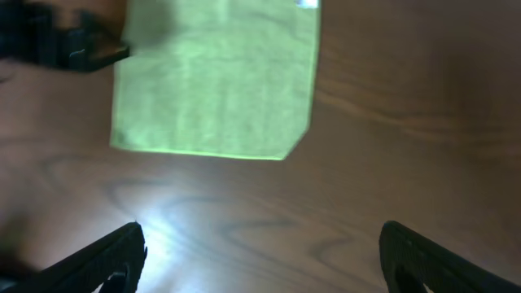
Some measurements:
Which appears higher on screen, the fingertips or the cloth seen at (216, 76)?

the cloth seen at (216, 76)

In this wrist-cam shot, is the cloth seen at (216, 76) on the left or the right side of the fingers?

left

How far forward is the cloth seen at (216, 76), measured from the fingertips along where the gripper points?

35.2 centimeters

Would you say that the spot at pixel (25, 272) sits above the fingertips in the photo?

no

